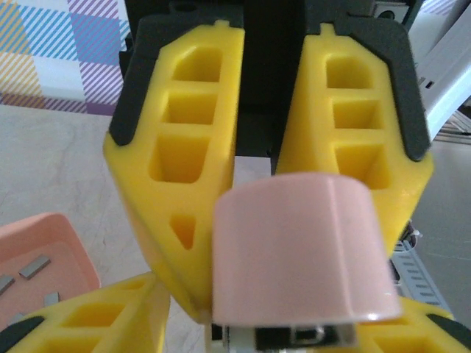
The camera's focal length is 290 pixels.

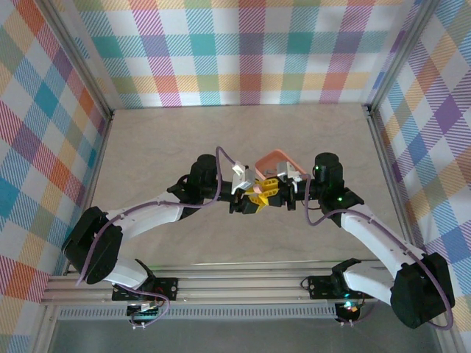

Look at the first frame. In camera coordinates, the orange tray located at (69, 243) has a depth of 327mm.
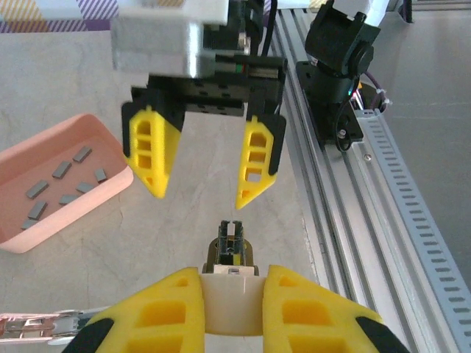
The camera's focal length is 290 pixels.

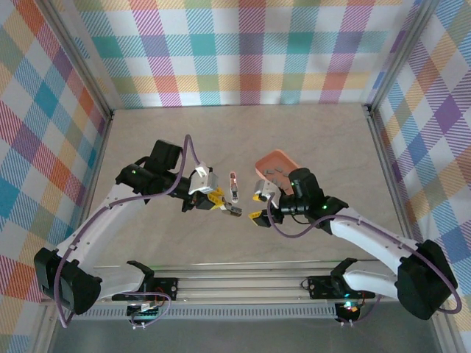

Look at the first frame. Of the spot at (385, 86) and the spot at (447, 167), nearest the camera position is the spot at (385, 86).
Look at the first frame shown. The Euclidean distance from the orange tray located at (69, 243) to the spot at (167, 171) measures 323mm.
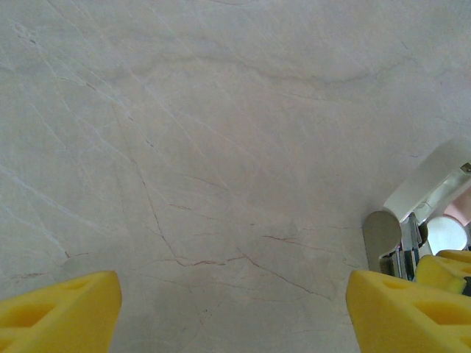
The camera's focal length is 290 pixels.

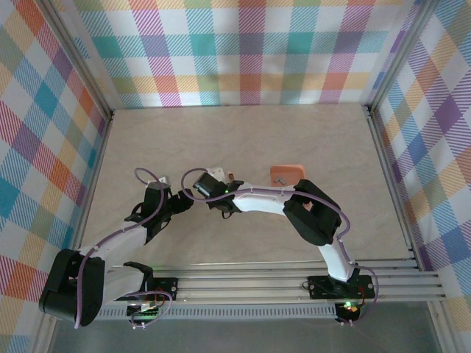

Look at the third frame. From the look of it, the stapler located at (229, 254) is 100mm from the camera.
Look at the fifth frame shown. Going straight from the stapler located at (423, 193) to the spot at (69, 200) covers 182mm.
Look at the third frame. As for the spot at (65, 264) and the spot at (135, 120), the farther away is the spot at (65, 264).
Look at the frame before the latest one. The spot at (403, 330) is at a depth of 64mm.
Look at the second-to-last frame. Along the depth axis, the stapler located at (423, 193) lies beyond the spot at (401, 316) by 95mm.
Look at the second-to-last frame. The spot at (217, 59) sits 177mm from the camera.
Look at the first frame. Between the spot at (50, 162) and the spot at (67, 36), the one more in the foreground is the spot at (50, 162).
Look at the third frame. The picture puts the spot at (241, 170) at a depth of 192mm.
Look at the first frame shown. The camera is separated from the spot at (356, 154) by 60mm.
